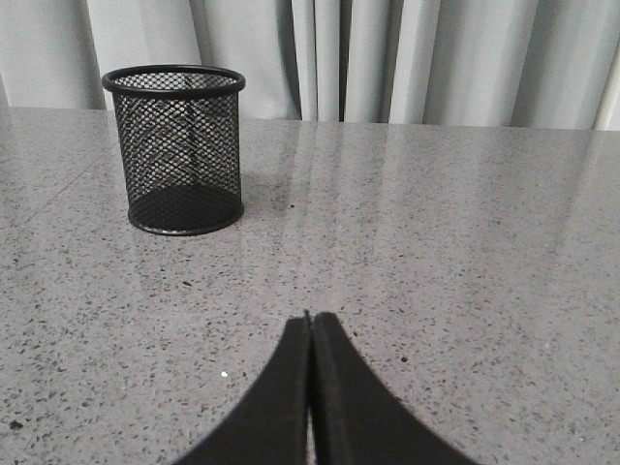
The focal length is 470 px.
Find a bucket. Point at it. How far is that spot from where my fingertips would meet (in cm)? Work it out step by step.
Where the fingertips would meet: at (316, 351), depth ≈ 11.7 cm
Bucket: at (182, 147), depth ≈ 29.1 cm
Forward = object depth − fingertip depth = 29.1 − 11.7 = 17.4 cm
Right of the fingertips ≈ -8.1 cm
Down from the fingertips ≈ -7.8 cm
Straight-line distance = √(forward² + right² + down²) = √(17.4² + (-8.1)² + (-7.8)²) = 20.7 cm
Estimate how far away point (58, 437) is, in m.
0.18
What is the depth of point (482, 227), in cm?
34.5
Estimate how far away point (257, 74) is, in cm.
60.7
